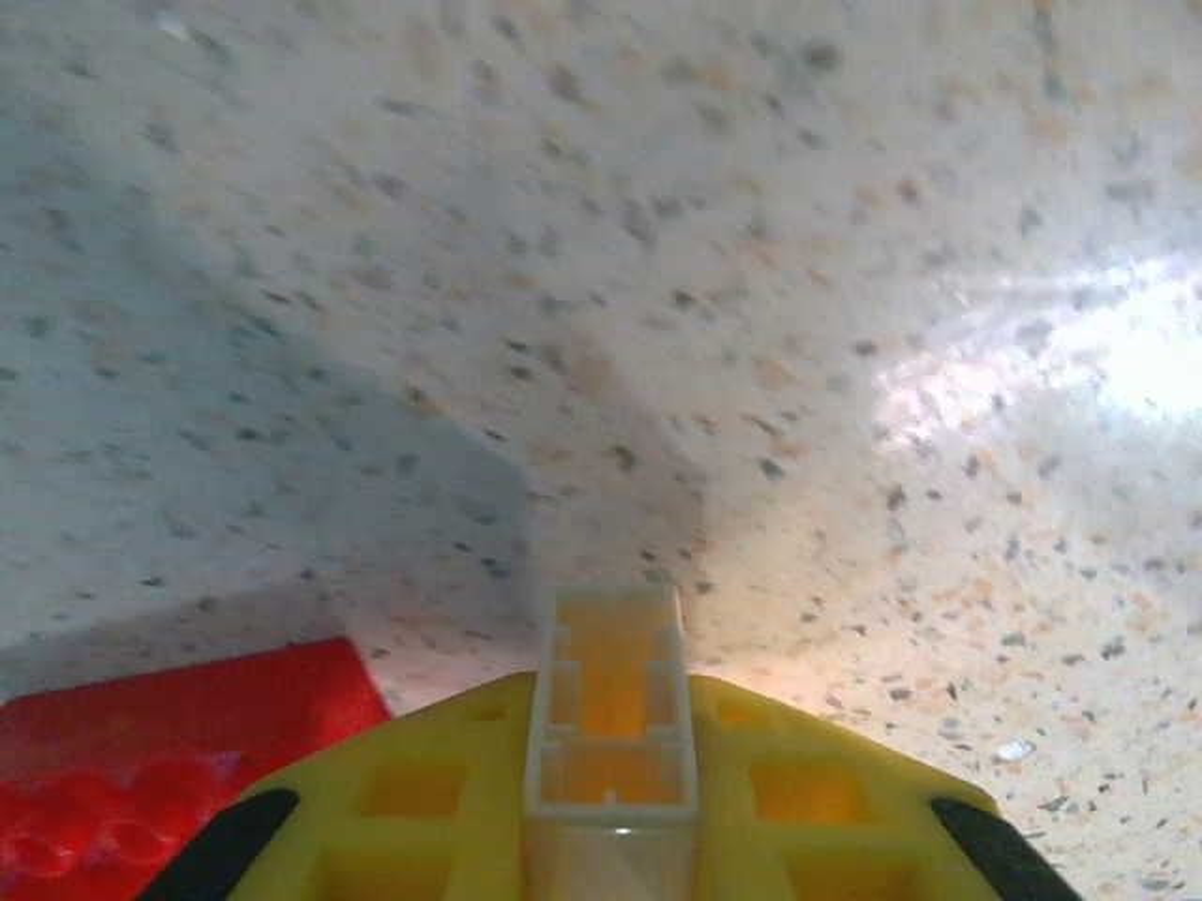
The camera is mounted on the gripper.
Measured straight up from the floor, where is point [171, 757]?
18 mm
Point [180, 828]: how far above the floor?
22 mm
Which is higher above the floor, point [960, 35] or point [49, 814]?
point [49, 814]
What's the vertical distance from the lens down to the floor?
77 mm
